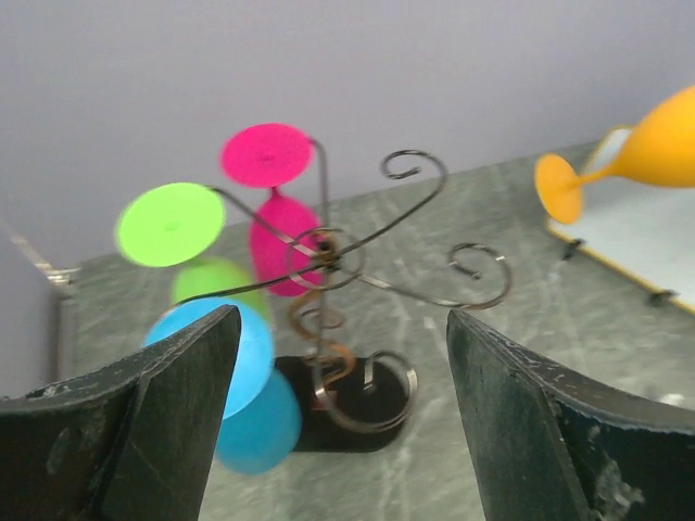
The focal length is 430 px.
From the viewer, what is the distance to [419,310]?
0.65 metres

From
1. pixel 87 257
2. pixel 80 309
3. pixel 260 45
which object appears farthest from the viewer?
pixel 87 257

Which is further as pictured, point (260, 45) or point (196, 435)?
point (260, 45)

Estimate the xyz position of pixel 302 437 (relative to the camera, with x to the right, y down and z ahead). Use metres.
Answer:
(-0.054, 0.214, 0.519)

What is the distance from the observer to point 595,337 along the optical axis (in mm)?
626

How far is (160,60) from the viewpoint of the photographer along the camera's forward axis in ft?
1.62

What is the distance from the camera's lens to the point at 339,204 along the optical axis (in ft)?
2.54

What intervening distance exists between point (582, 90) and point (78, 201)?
2.823 feet

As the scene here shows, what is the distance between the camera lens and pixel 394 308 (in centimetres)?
64.8

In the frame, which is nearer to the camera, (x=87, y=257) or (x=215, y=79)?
(x=215, y=79)

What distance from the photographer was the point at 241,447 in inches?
11.76

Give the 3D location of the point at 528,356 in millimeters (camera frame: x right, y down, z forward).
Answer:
(44, 23, 103)

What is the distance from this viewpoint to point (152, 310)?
0.64 meters

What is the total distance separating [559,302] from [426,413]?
0.28m

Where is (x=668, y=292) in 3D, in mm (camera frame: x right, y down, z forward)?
(485, 44, 634)

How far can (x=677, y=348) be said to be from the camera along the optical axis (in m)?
0.62

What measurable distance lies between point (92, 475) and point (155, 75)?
53.9 centimetres

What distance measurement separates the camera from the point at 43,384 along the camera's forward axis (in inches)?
22.32

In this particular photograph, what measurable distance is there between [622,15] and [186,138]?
690 millimetres

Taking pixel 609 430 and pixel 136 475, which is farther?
pixel 136 475

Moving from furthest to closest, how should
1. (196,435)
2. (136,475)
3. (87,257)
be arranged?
1. (87,257)
2. (196,435)
3. (136,475)

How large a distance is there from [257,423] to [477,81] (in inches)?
24.11
